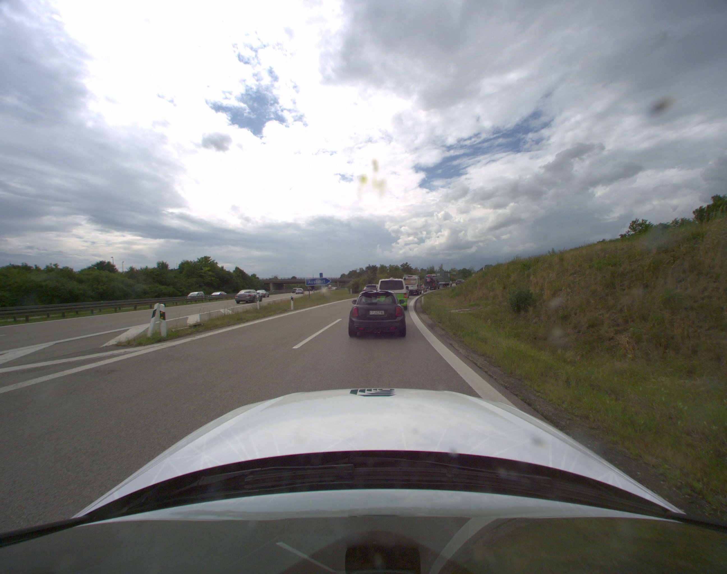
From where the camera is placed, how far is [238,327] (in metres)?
10.6

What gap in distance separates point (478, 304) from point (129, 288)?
60.0 meters

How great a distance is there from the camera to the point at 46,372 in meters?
5.12

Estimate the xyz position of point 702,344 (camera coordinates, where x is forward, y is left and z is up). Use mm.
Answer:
(5151, -6326, -1101)

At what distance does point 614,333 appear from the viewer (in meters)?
7.12

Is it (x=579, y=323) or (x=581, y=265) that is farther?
(x=581, y=265)

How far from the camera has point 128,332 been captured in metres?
9.92

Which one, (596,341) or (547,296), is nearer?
(596,341)

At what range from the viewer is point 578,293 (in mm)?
10001

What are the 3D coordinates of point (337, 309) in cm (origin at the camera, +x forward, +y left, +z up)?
(1841, 209, -157)

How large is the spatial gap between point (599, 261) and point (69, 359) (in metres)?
17.0

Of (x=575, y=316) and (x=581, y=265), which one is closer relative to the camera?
(x=575, y=316)

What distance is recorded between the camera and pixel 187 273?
240ft

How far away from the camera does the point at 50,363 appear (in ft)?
18.8

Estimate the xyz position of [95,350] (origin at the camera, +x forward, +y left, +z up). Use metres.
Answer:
(6.93, 6.95, -1.63)

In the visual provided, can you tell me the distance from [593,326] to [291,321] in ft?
35.1

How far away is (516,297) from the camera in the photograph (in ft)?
39.4

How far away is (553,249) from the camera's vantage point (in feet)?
54.3

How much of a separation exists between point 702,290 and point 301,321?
40.3 ft

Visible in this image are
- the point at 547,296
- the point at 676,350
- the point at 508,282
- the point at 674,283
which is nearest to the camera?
the point at 676,350

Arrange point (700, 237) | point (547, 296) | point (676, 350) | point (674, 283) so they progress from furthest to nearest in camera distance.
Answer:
1. point (547, 296)
2. point (700, 237)
3. point (674, 283)
4. point (676, 350)

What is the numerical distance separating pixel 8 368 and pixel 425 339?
9.12 metres

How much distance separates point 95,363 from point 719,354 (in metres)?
12.0
